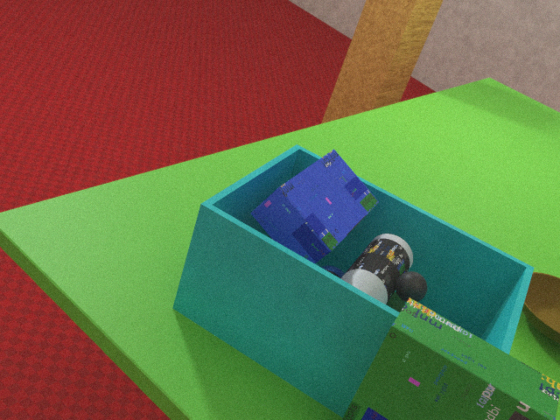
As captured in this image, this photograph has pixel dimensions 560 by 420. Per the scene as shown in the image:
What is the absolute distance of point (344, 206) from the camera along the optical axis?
816 millimetres

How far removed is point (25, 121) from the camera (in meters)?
2.661

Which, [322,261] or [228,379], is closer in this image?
[228,379]

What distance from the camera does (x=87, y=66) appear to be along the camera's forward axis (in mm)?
3294

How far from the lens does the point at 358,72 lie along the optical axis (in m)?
2.040

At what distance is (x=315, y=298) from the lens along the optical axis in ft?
2.308

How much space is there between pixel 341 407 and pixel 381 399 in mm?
125

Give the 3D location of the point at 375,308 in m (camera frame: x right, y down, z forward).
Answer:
(0.104, 0.107, 0.670)

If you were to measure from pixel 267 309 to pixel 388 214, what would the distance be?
26.2 centimetres

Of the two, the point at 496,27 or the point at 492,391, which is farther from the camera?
the point at 496,27

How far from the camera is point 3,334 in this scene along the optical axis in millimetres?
1706

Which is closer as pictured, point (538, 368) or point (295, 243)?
point (295, 243)

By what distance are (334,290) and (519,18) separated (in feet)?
13.394

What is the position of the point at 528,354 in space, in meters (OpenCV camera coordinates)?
(0.388, 0.225, 0.963)

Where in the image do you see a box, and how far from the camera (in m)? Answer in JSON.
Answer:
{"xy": [316, 207], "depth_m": 0.772}

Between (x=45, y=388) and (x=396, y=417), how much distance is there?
124.2 cm

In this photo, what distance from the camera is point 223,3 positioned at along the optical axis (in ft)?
16.586

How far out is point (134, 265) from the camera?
0.867 m
